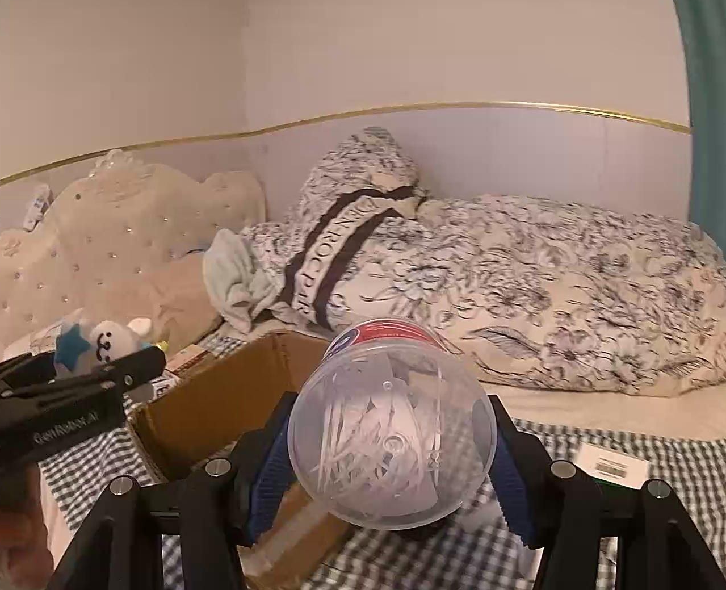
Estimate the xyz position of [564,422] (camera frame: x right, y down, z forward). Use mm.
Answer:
(314, 199, 458)

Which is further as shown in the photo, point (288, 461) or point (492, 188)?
point (492, 188)

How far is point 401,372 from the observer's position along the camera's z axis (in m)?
0.089

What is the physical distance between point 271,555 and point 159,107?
1815 mm

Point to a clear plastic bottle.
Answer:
(391,427)

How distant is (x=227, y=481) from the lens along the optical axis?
0.067 meters

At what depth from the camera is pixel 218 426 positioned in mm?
433

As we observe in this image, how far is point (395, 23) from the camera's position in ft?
3.794

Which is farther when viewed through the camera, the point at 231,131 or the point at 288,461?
the point at 231,131

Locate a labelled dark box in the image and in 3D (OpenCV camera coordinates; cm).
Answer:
(613,461), at (26.5, 17.8, 27.3)

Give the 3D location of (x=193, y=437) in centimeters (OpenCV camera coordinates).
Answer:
(-22.8, 18.4, 39.8)

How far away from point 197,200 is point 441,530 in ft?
5.399

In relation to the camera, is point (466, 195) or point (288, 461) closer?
point (288, 461)

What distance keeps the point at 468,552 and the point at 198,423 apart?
14.45 inches

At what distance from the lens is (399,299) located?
0.627 meters

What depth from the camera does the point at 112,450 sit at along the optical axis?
43.2 centimetres

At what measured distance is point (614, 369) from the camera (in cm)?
46.7

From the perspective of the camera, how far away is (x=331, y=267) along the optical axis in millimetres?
693

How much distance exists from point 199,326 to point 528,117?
4.044ft
